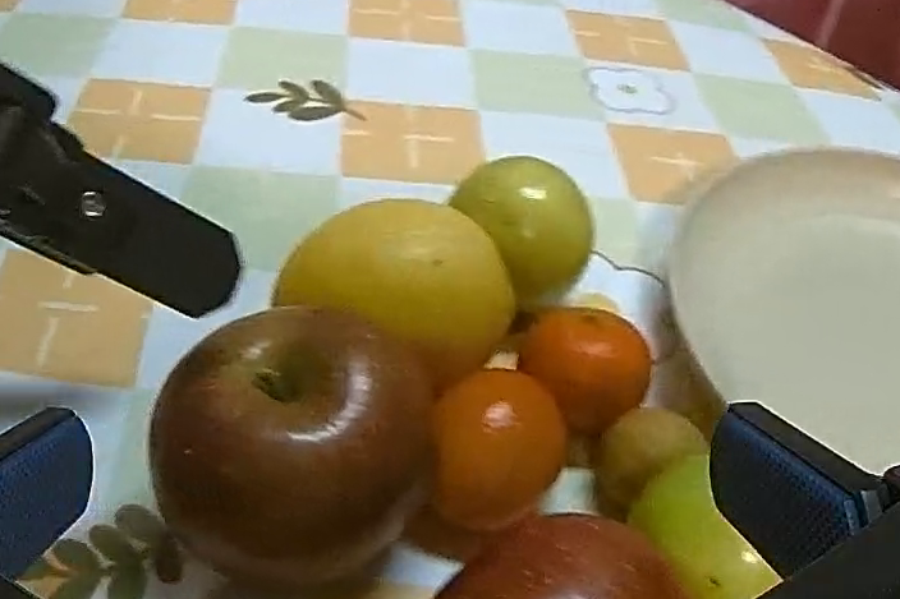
The depth at the beige plate at (867, 296) is thirty-one centimetres.
Of the apple at (292, 423) and the green fruit at (526, 203), the one sitting further away is the green fruit.
The breadth of the apple at (292, 423) is about six centimetres.
